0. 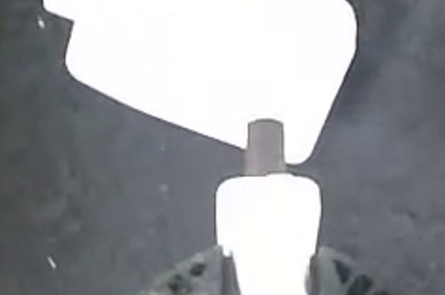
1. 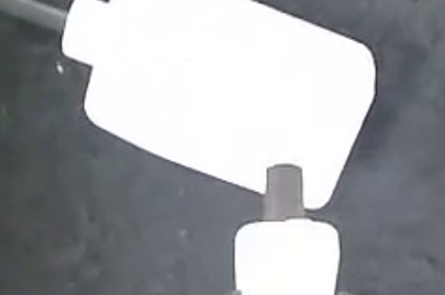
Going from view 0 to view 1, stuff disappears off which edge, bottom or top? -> bottom
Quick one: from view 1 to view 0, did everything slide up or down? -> up
